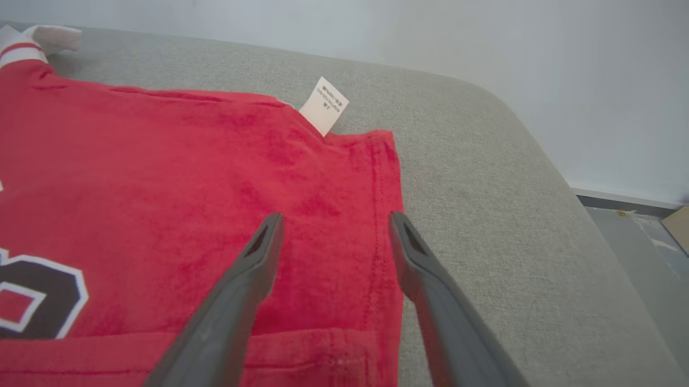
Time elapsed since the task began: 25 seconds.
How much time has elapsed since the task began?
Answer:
25 seconds.
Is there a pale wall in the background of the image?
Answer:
Yes, a pale wall is visible in the background.
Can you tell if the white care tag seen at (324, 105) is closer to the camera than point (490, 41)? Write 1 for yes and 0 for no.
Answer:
1
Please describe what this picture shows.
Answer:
The picture shows a red piece of fabric with white and black details and a white tag, lying on a grey surface beneath two dark gripper fingers, with a pale wall behind.
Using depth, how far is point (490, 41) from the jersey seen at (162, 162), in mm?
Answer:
505
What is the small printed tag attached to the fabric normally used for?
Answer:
Providing care or product information.
